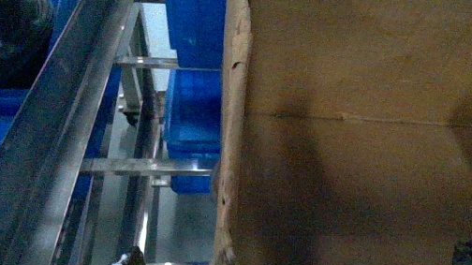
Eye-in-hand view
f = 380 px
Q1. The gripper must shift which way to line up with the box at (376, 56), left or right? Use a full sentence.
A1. Aligning the TCP with the box at (376, 56) requires a shift to the right.

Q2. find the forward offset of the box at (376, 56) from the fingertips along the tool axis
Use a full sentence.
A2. Moving straight along its axis, the tool tip reaches the level of the box at (376, 56) after 282 mm.

